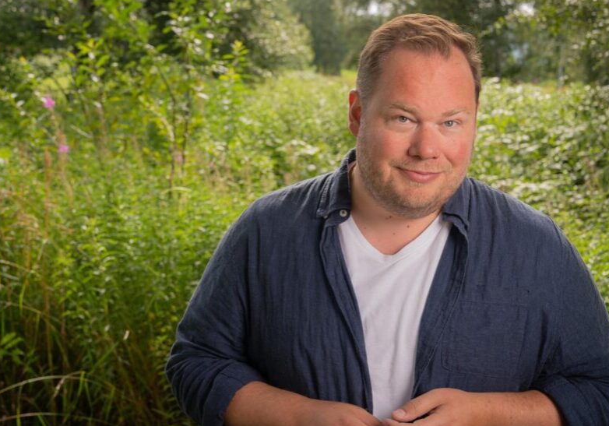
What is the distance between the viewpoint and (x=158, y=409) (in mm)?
3378

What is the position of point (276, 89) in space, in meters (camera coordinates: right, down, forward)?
(-0.52, -2.28, 13.98)

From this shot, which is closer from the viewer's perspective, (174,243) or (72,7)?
(174,243)

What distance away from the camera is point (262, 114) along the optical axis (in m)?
8.35

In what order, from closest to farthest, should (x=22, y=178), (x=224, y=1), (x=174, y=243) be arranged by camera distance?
(x=174, y=243) → (x=22, y=178) → (x=224, y=1)

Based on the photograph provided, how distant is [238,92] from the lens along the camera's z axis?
20.2ft

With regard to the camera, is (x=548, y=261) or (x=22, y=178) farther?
(x=22, y=178)

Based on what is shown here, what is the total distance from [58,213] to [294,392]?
2.47 metres

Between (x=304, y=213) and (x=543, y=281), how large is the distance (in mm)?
556

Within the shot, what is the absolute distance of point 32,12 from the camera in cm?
1366

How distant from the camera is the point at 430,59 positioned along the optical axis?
1.58 meters

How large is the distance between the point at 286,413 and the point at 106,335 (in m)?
1.76

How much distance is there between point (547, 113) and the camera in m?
8.49

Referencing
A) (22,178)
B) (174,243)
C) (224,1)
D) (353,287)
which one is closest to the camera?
(353,287)

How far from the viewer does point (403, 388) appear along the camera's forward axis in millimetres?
1667

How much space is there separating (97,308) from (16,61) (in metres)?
7.18

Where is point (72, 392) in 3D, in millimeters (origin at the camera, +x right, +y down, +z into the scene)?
(-1067, 826, 3481)

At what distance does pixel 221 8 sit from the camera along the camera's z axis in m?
5.23

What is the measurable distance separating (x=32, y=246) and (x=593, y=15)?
4.81 m

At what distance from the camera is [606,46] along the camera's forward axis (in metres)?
6.22

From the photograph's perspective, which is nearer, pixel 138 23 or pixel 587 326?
pixel 587 326

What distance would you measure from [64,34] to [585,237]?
4558mm

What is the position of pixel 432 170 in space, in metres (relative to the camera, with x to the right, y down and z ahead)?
(0.27, -0.09, 1.58)
